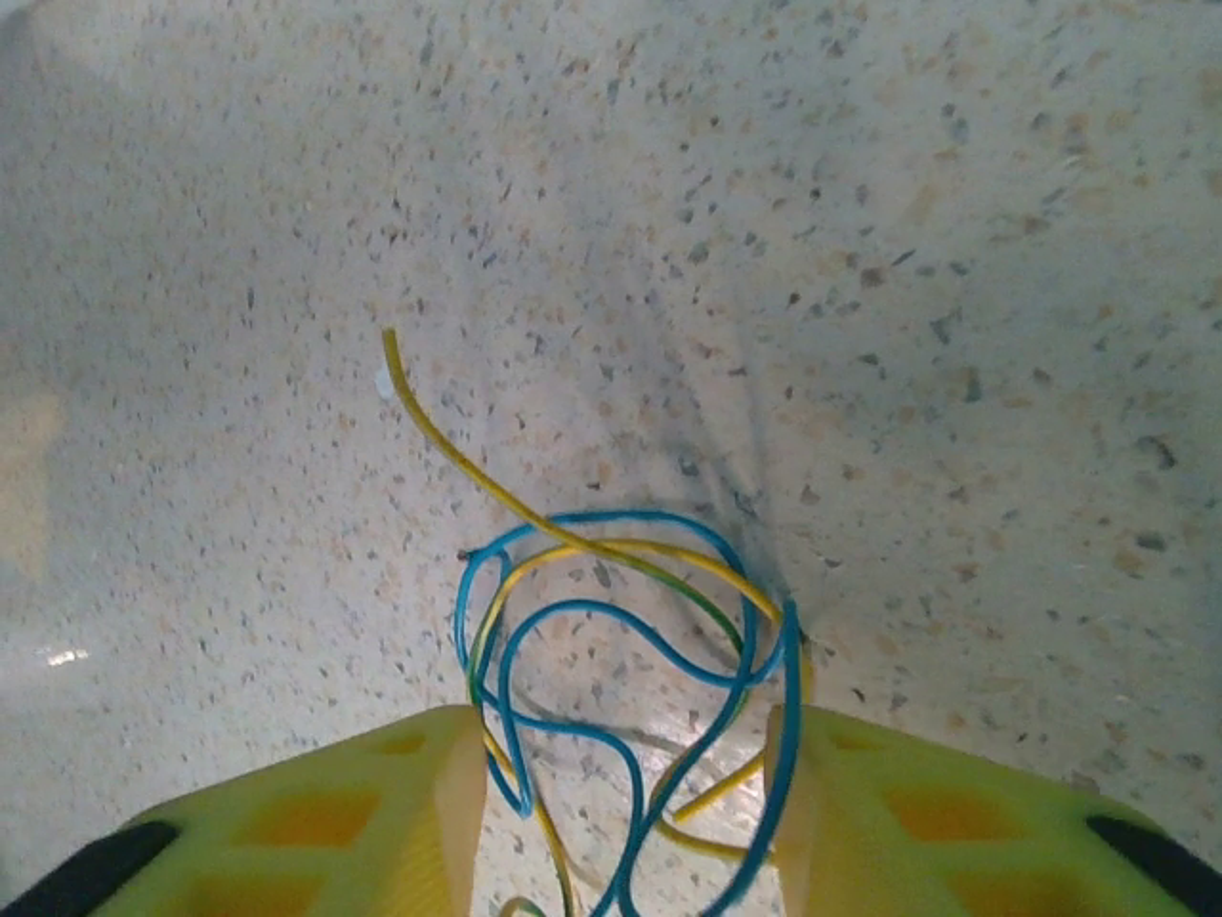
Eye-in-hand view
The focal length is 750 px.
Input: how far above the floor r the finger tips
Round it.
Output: I'd estimate 3 cm.
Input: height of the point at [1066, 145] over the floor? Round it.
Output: It's 0 cm up.
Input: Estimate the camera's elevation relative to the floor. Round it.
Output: It's 11 cm up.
